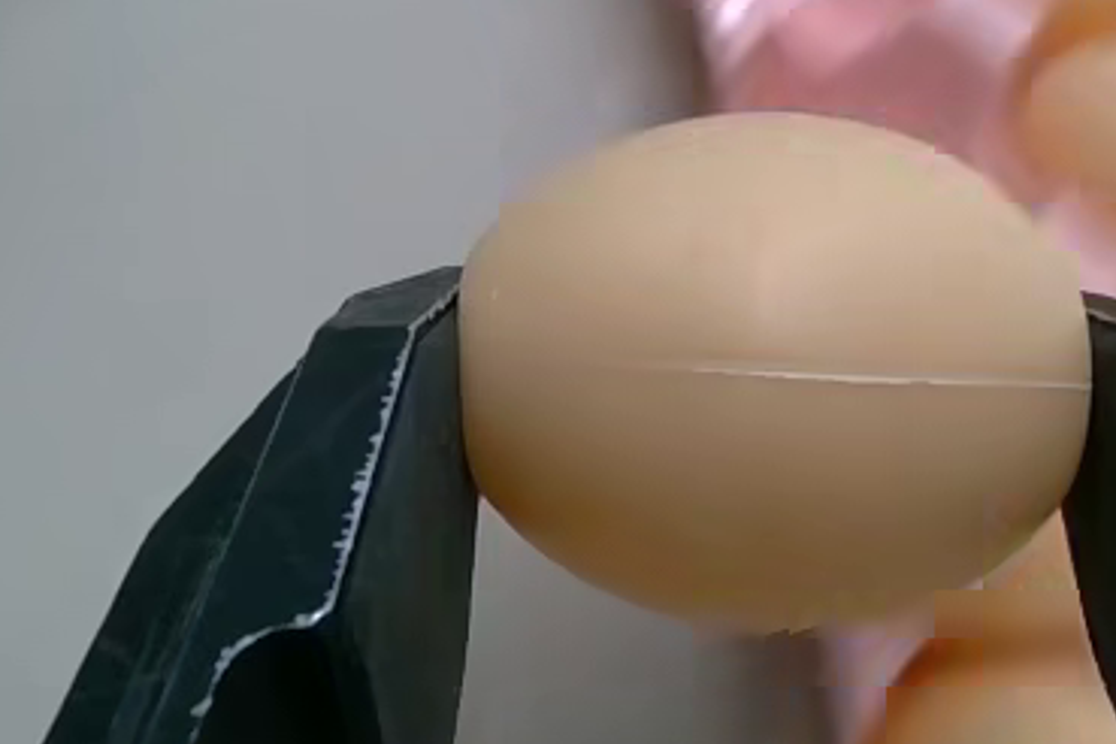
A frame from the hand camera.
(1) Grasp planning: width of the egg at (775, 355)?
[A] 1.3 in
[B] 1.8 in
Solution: B
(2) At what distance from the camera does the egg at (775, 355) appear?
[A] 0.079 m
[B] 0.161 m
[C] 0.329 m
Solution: A
